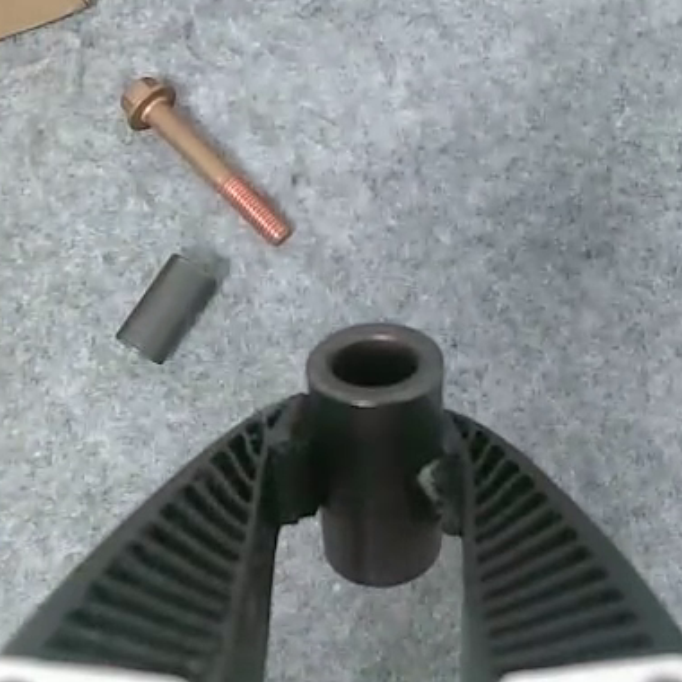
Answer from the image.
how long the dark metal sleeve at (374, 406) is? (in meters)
Around 0.045 meters, longest side.
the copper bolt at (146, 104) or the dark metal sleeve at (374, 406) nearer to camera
That's the dark metal sleeve.
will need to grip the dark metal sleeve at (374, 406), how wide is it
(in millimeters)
Close to 19 millimeters.
